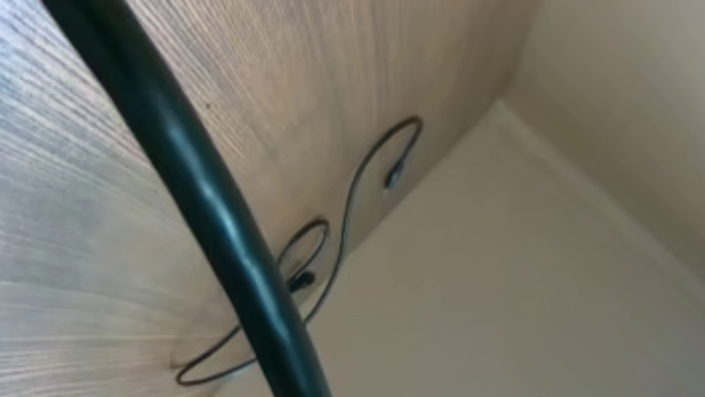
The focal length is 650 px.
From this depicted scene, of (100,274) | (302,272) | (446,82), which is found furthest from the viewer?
(302,272)

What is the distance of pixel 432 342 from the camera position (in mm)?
951

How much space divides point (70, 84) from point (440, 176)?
2.642ft

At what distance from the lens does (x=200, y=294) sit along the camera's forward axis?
1.754 feet

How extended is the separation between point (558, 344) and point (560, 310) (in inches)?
1.98

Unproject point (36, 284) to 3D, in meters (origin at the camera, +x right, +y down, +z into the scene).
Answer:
(-0.155, 0.042, 0.315)

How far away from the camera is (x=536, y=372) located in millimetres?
930

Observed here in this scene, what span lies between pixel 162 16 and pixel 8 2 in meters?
0.066

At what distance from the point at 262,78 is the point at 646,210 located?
2.447ft

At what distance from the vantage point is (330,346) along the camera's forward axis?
95.8 centimetres

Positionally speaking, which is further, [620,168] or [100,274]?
[620,168]

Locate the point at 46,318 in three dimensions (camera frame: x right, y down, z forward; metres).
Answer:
(-0.166, 0.065, 0.346)

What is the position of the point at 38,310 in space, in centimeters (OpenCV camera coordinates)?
(-16.5, 5.9, 33.5)

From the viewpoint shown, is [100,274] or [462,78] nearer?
[100,274]

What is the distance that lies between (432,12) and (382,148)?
0.197 metres

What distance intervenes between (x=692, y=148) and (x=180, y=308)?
576 mm

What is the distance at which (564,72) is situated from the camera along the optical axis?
82.3cm

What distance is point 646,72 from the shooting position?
2.267ft

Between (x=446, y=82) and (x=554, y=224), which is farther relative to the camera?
(x=554, y=224)

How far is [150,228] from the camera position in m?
0.371

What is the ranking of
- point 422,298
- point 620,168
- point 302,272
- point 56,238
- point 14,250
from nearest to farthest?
point 14,250
point 56,238
point 302,272
point 620,168
point 422,298

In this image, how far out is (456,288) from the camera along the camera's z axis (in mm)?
967

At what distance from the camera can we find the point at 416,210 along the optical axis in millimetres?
996
